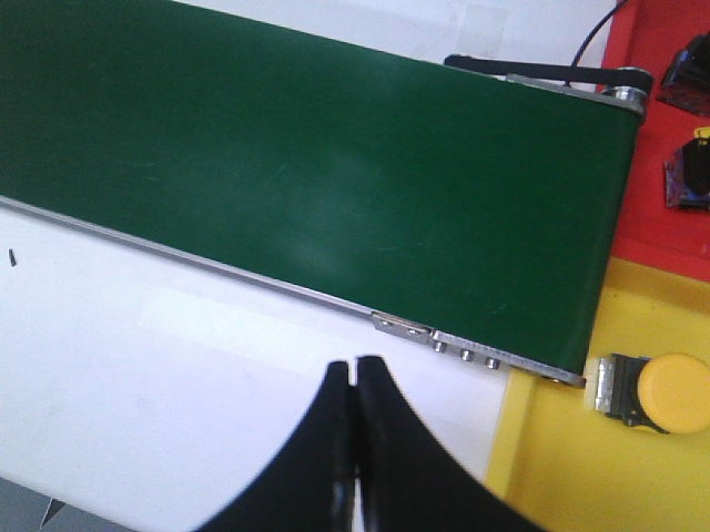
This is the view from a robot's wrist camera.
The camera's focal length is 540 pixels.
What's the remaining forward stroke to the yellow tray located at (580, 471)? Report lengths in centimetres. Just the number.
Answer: 15.3
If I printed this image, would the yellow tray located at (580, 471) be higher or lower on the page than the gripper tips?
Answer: lower
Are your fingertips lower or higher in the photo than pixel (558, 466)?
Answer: higher
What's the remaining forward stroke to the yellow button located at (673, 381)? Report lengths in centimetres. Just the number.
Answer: 11.7
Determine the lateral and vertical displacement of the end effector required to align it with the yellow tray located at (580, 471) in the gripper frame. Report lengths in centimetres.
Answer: right by 13.0; down by 15.9
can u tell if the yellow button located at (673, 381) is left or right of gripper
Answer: right
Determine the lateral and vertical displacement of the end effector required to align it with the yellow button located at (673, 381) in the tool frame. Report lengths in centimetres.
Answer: right by 14.8; down by 7.4
